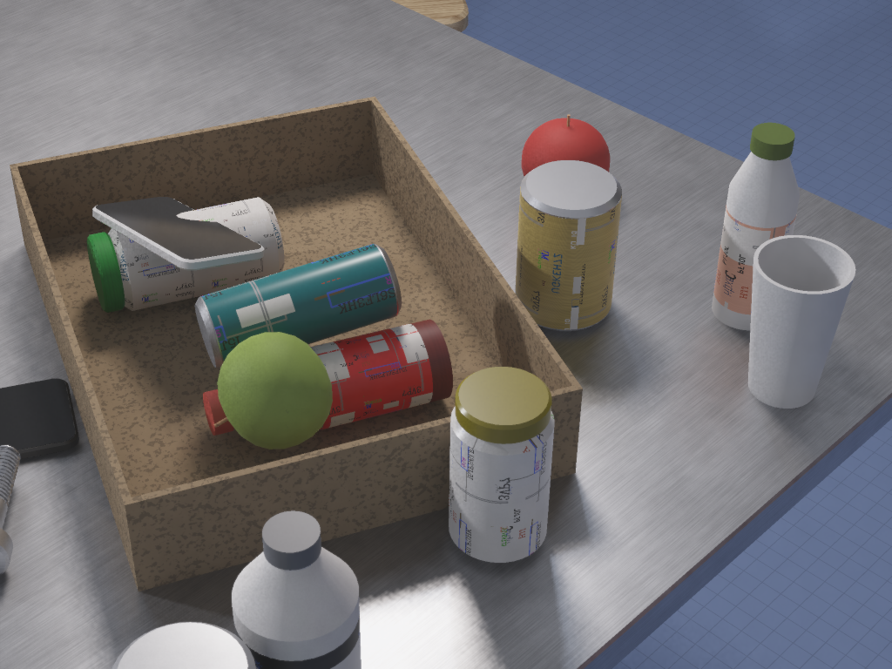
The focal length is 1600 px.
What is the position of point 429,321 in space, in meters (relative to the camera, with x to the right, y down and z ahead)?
(-0.011, -0.009, 1.117)

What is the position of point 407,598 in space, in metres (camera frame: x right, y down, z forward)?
(-0.024, 0.164, 0.993)

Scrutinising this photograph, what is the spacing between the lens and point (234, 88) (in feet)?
4.867

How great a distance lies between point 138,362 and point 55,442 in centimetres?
10.2

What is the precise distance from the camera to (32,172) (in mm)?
1243

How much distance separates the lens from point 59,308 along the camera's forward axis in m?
1.096

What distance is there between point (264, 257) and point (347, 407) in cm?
17.6

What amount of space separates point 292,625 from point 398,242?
0.513 meters

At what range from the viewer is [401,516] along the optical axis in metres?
1.044

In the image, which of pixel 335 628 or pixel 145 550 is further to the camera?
pixel 145 550

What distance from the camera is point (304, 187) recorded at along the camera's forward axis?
53.07 inches

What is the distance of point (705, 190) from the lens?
135.8 centimetres

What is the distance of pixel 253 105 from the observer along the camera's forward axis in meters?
1.459

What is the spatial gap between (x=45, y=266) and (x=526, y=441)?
39.3cm

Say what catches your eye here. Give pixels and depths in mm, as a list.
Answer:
- cup (794, 315): 1077 mm
- phone (178, 233): 1162 mm

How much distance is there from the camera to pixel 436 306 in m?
1.222

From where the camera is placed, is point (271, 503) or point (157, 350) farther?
point (157, 350)
